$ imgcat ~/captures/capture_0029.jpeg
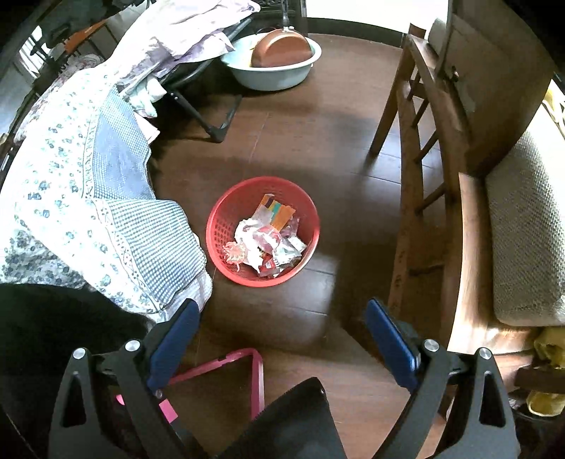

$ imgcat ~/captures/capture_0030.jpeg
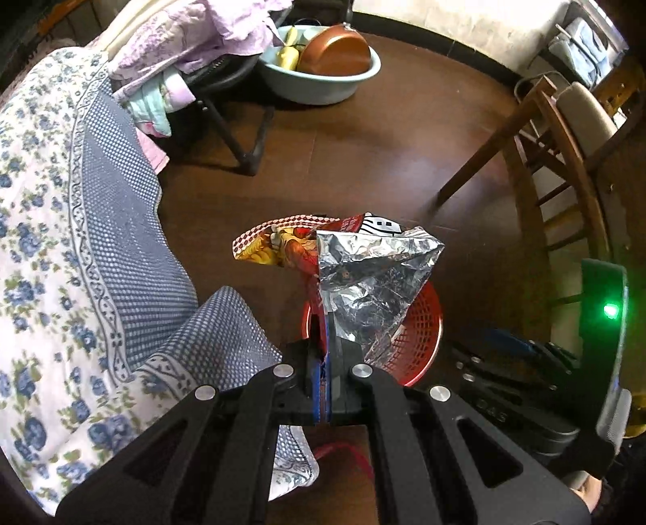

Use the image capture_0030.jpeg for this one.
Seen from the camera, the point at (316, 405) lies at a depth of 69 millimetres.
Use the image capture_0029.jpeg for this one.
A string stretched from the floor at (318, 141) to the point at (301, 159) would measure 91 millimetres.
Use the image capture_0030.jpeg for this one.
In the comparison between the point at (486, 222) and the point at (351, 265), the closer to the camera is the point at (351, 265).
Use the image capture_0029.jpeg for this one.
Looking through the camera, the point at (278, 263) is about 425 millimetres away.
